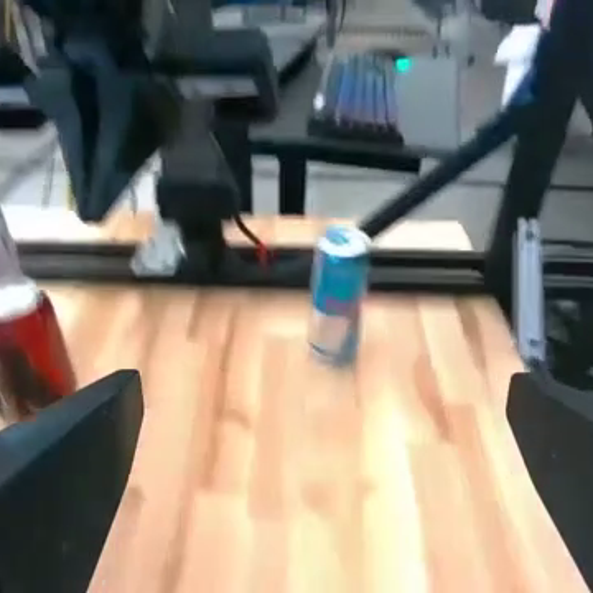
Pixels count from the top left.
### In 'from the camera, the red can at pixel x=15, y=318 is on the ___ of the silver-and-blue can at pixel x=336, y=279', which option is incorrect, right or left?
right

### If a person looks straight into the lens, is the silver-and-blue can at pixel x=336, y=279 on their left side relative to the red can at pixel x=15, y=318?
yes

